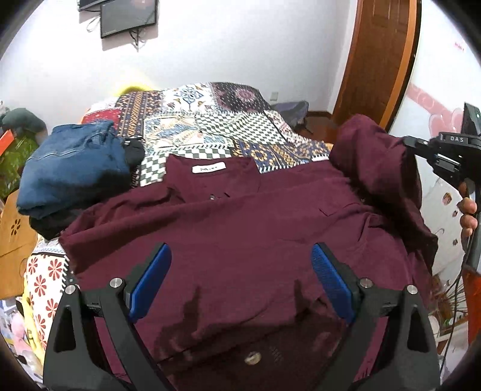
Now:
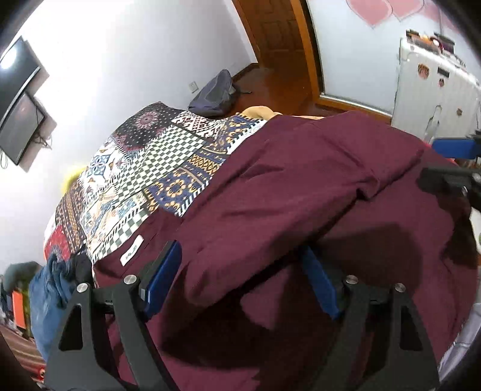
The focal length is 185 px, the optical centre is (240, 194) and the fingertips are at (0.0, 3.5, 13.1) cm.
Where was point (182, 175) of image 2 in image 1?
[267, 151]
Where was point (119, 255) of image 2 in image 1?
[193, 164]
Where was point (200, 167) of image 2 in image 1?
[281, 155]
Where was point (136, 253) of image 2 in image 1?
[212, 172]
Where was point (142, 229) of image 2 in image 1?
[228, 160]
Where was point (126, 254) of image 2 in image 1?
[202, 167]
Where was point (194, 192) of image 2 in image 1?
[273, 166]
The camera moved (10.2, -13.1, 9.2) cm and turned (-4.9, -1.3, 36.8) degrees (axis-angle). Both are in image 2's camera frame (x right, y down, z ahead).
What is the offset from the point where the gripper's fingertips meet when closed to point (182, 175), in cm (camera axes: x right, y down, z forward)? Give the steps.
Same point in image 1: (267, 151)
Lens distortion: small
Without the rotation = (267, 151) rotated by (4.9, 1.3, -36.8) degrees = (235, 126)
Parallax in x = 235 - 182 = 53 px
Pixels from centre = 235 - 240 = -5 px
Depth = (focal length * move right - pixels from centre * move ahead) / parallax = (185 * 10.2 - (-5) * 9.2) / 53 = (1887 - (-46)) / 53 = 1933 / 53 = 36.5 cm
Right of the camera ≈ -11.9 cm
Down from the camera ≈ -3.8 cm
From the fingertips = (right, down, depth) - fingertips = (-11.9, -3.8, 36.5) - (0.0, 3.5, 13.1) = (-11.9, -7.3, 23.4) cm
Between the fingers? no
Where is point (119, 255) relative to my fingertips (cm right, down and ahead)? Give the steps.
Same point in image 1: (193, 164)
Lens distortion: too large to triangulate
Estimated depth ≈ 26.2 cm
Right of the camera ≈ -21.4 cm
Down from the camera ≈ 10.7 cm
From the fingertips = (right, down, depth) - fingertips = (-21.4, 10.7, 26.2) - (0.0, 3.5, 13.1) = (-21.4, 7.2, 13.1) cm
Between the fingers? no
